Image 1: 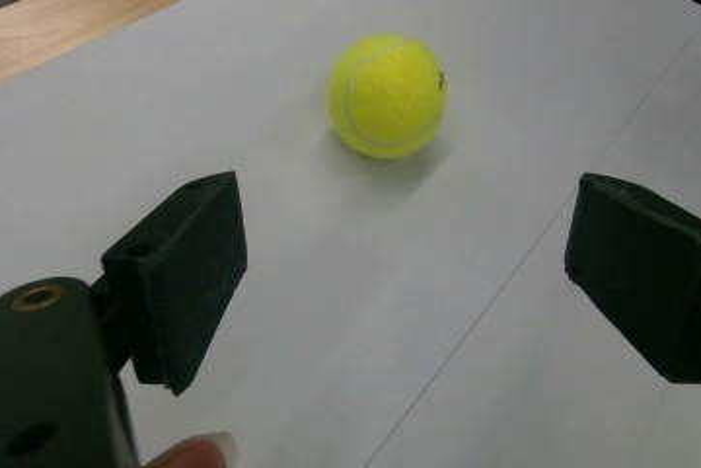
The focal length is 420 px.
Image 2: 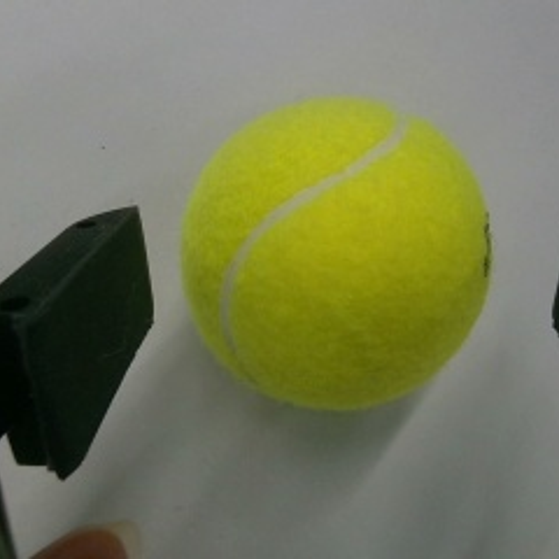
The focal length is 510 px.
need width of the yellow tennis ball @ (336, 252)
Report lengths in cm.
~5.8 cm

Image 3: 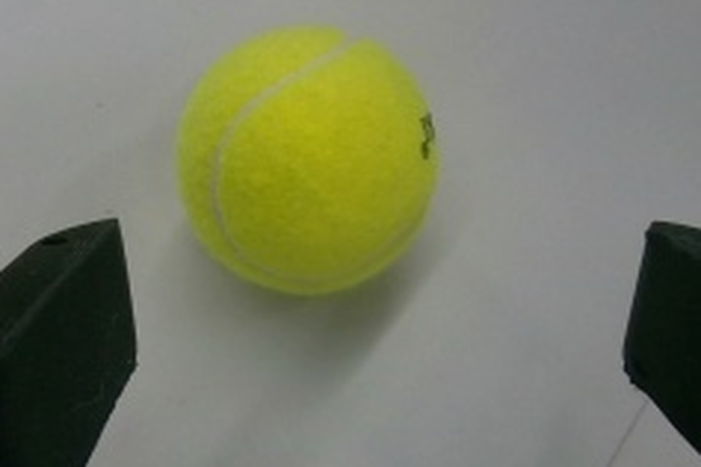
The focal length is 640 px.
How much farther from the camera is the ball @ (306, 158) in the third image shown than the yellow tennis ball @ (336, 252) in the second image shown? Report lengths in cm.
5.3 cm

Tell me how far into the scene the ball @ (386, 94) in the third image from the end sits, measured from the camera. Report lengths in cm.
~20.7 cm

